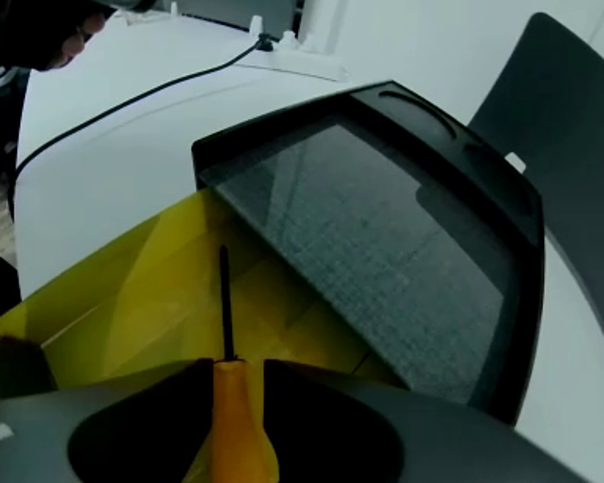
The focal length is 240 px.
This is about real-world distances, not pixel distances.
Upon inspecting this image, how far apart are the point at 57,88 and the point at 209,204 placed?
1.559 ft

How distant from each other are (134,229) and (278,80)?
36.9 centimetres

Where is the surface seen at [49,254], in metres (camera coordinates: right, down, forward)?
(-0.195, 0.010, 0.119)

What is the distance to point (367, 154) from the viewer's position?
0.562 ft

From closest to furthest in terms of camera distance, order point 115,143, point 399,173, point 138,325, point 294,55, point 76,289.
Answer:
point 76,289 → point 138,325 → point 399,173 → point 115,143 → point 294,55

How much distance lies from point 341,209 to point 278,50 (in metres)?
0.41

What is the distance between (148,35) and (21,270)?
2.473 ft

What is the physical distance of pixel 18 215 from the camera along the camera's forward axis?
12.1 centimetres

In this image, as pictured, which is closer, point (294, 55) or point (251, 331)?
point (251, 331)

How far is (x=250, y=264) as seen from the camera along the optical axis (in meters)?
0.16

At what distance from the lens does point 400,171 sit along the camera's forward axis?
0.17m

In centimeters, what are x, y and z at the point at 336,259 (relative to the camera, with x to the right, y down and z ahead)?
(1.7, 0.9, 11.5)

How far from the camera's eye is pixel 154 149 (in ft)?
0.67

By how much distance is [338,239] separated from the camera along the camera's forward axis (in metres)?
0.12

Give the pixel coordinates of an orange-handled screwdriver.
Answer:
(240,453)

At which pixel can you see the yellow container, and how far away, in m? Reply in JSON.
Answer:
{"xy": [126, 306], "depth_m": 0.121}

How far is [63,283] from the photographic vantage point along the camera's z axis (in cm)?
8.3

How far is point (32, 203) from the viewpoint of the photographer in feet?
0.43

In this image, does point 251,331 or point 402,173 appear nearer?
point 251,331
